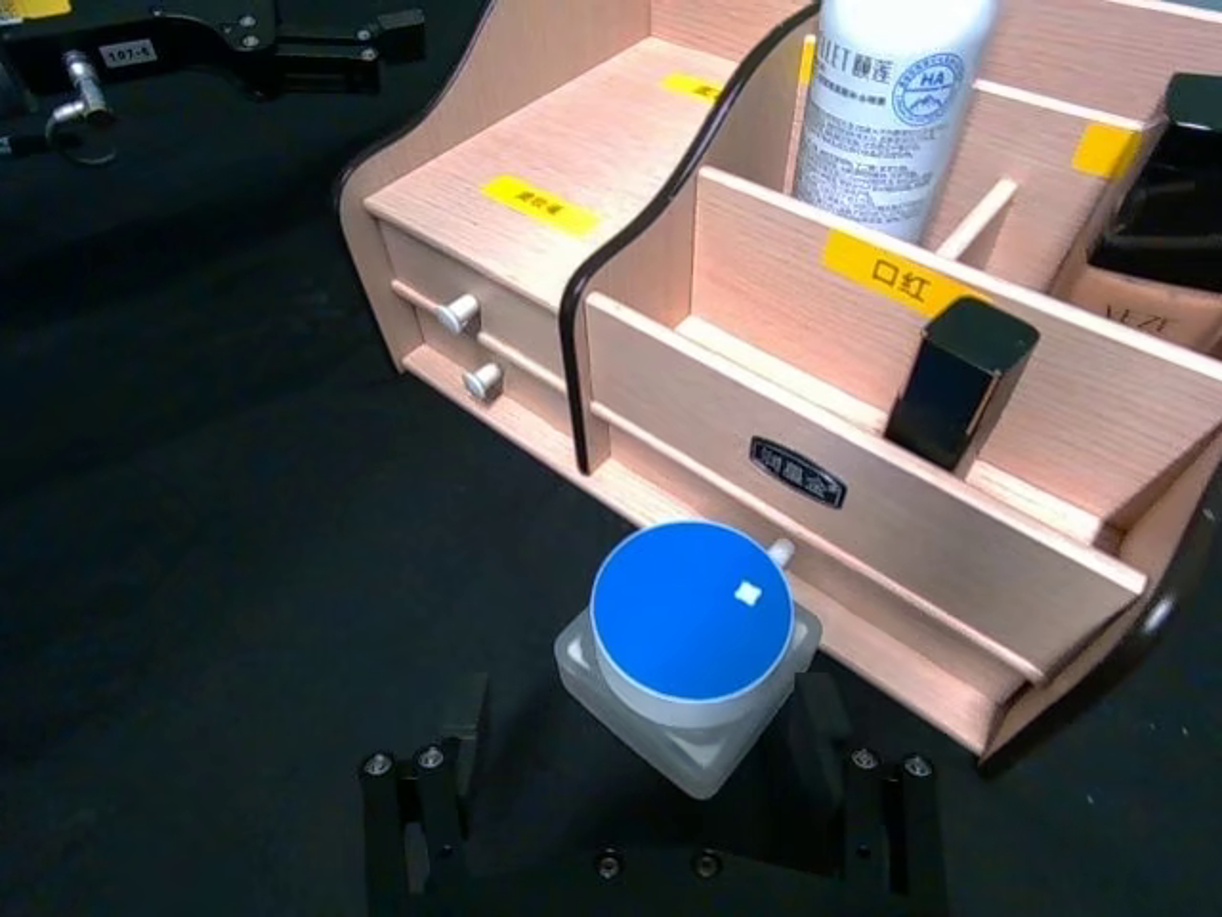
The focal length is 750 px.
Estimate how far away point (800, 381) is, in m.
0.261
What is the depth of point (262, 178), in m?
0.450
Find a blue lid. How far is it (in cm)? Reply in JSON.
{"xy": [690, 606], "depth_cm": 19.8}
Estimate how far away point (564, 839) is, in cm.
21.5
